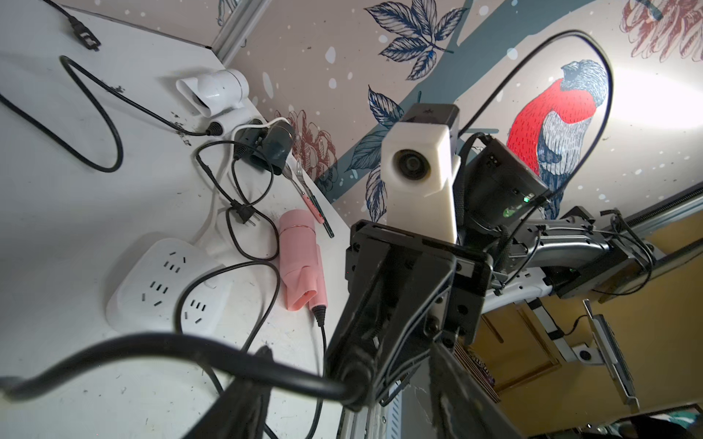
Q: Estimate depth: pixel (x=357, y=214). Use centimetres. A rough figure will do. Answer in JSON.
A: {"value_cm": 78}
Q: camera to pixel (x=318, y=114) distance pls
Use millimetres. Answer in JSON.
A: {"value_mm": 697}
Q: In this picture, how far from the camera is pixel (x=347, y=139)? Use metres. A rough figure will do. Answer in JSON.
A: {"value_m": 0.70}
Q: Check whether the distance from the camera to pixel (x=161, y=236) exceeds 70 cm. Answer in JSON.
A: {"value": false}
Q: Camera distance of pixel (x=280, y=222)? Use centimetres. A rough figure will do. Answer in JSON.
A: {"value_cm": 46}
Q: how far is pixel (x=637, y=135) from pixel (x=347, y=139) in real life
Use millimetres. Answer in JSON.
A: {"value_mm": 649}
